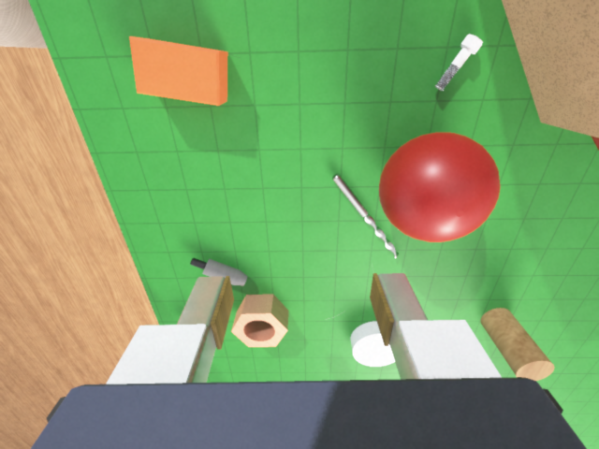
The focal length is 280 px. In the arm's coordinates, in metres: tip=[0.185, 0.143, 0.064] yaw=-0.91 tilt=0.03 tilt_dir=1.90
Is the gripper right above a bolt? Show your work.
Bolt: pixel (460, 59)
Spot straight below the gripper: (302, 206)
Error right in the picture ≈ 0.078 m
Error up in the picture ≈ 0.084 m
Picture right, in the arm's axes = (cos(yaw), sin(yaw)) = (cos(-0.91), sin(-0.91)) = (0.614, -0.790)
Picture up, in the arm's axes = (-sin(yaw), cos(yaw)) = (0.790, 0.614)
Move = error right × picture right + error up × picture up = 0.078 × (0.614, -0.790) + 0.084 × (0.790, 0.614) = (0.114, -0.010) m
Target = tip + move = (0.185, 0.143) + (0.114, -0.010) = (0.299, 0.133) m
Distance to move = √(0.114² + (-0.010)²) = 0.114 m
Lined up (within 0.02 m)? 0.114 ≥ 0.02, so no
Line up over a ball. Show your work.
Ball: pixel (439, 187)
Spot straight below the gripper: (302, 206)
Error right in the picture ≈ 0.060 m
Error up in the picture ≈ 0.035 m
Picture right, in the arm's axes = (cos(yaw), sin(yaw)) = (cos(-0.91), sin(-0.91)) = (0.614, -0.790)
Picture up, in the arm's axes = (-sin(yaw), cos(yaw)) = (0.790, 0.614)
Move = error right × picture right + error up × picture up = 0.060 × (0.614, -0.790) + 0.035 × (0.790, 0.614) = (0.064, -0.026) m
Target = tip + move = (0.185, 0.143) + (0.064, -0.026) = (0.249, 0.117) m
Distance to move = √(0.064² + (-0.026)²) = 0.069 m
Lined up before the move (within 0.02 m)? 0.069 ≥ 0.02, so no
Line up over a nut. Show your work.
Nut: pixel (258, 328)
Spot straight below the gripper: (302, 206)
Error right in the picture ≈ -0.038 m
Error up in the picture ≈ -0.110 m
Picture right, in the arm's axes = (cos(yaw), sin(yaw)) = (cos(-0.91), sin(-0.91)) = (0.614, -0.790)
Picture up, in the arm's axes = (-sin(yaw), cos(yaw)) = (0.790, 0.614)
Move = error right × picture right + error up × picture up = -0.038 × (0.614, -0.790) + (-0.110) × (0.790, 0.614) = (-0.110, -0.038) m
Target = tip + move = (0.185, 0.143) + (-0.110, -0.038) = (0.075, 0.105) m
Distance to move = √((-0.110)² + (-0.038)²) = 0.116 m
Lined up before the move (within 0.02 m)? 0.116 ≥ 0.02, so no
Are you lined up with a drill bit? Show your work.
Drill bit: pixel (362, 211)
Spot straight below the gripper: (302, 206)
Error right in the picture ≈ 0.039 m
Error up in the picture ≈ -0.001 m
Picture right, in the arm's axes = (cos(yaw), sin(yaw)) = (cos(-0.91), sin(-0.91)) = (0.614, -0.790)
Picture up, in the arm's axes = (-sin(yaw), cos(yaw)) = (0.790, 0.614)
Move = error right × picture right + error up × picture up = 0.039 × (0.614, -0.790) + (-0.001) × (0.790, 0.614) = (0.023, -0.031) m
Target = tip + move = (0.185, 0.143) + (0.023, -0.031) = (0.208, 0.112) m
Distance to move = √(0.023² + (-0.031)²) = 0.039 m
Lined up (within 0.02 m)? 0.039 ≥ 0.02, so no
